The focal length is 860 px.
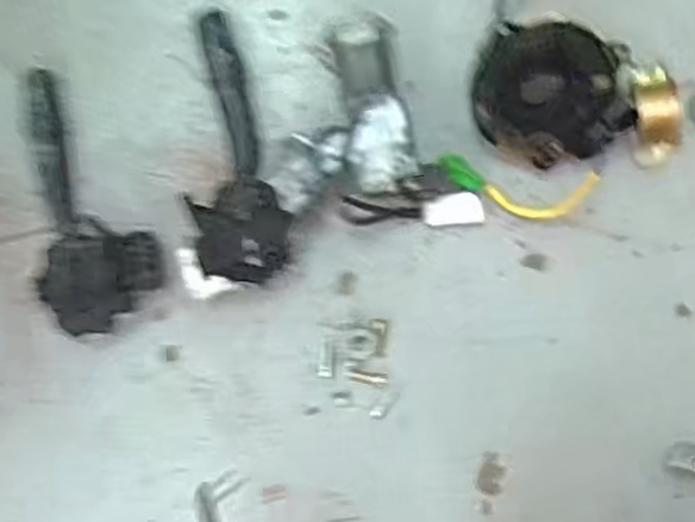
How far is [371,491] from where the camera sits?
62.7 centimetres

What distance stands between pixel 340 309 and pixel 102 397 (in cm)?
19.0

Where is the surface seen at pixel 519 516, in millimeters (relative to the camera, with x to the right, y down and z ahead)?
(123, 183, 625)

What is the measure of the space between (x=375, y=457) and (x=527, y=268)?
174 mm

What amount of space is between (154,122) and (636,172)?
1.134 ft

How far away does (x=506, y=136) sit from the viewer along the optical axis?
601mm

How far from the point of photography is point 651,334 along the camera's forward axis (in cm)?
62.2

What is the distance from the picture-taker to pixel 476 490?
626 millimetres

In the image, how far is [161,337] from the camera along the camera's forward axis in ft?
2.05

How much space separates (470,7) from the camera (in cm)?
62.2

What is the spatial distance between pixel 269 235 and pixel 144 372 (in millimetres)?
146

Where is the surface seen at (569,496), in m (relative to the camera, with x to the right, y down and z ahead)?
(0.158, 0.168, 0.625)

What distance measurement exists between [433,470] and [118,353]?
9.68 inches

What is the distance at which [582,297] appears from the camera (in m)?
0.63

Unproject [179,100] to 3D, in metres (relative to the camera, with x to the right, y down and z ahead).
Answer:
(-0.122, -0.116, 0.617)

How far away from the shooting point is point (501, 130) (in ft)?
1.97

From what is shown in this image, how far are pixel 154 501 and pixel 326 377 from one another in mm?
162

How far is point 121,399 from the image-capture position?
2.066ft
